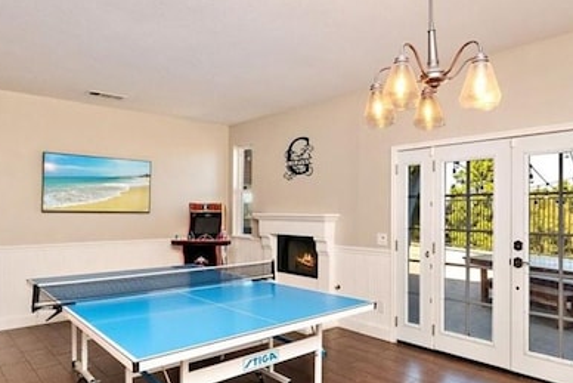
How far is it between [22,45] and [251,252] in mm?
3838

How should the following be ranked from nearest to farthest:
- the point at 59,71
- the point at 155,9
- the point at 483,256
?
the point at 155,9, the point at 483,256, the point at 59,71

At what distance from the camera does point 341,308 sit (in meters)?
2.76

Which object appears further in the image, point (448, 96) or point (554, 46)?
point (448, 96)

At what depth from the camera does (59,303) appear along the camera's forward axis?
116 inches

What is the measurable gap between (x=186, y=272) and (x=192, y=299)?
0.83 m

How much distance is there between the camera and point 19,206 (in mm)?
5405

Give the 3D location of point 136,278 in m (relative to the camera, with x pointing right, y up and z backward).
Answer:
(-1.18, -0.70, -3.56)

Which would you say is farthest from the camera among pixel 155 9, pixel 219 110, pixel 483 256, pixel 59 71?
pixel 219 110

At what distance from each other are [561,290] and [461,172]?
1.32 metres

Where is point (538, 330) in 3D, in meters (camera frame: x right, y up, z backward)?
(2.07, -1.14, -3.27)

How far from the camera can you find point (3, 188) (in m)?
5.31

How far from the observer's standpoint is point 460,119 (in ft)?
12.6

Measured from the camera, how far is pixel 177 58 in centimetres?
398

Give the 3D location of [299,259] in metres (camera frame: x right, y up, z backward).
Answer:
(0.19, -0.91, -5.69)

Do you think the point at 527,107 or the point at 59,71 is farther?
the point at 59,71

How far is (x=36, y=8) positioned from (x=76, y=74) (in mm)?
1518

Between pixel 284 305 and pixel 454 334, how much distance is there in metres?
1.99

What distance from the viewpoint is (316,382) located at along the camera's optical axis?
9.09 feet

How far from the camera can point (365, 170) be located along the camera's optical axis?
475 cm

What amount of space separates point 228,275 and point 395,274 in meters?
1.74

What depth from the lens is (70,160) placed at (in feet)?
18.6

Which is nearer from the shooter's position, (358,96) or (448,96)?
(448,96)
